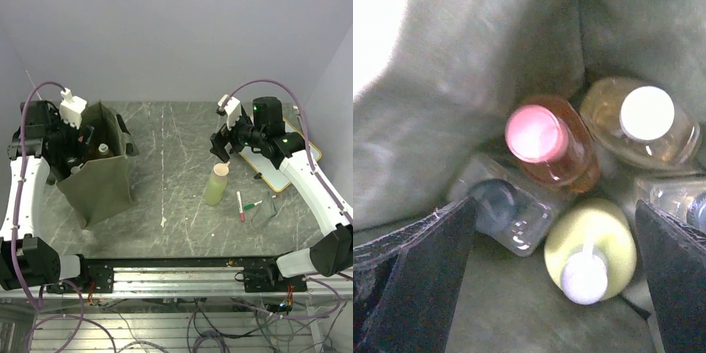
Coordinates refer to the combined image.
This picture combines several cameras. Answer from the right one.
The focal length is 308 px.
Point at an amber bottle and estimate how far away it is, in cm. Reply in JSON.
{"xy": [645, 121], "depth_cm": 17.8}
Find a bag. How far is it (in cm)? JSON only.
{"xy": [489, 48], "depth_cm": 12.6}
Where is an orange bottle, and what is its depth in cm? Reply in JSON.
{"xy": [552, 145], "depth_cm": 16.4}
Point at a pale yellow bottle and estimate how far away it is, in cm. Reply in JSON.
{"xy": [602, 239], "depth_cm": 23.7}
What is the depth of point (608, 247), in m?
0.236
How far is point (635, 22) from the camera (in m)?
0.193
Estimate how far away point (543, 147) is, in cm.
16.4
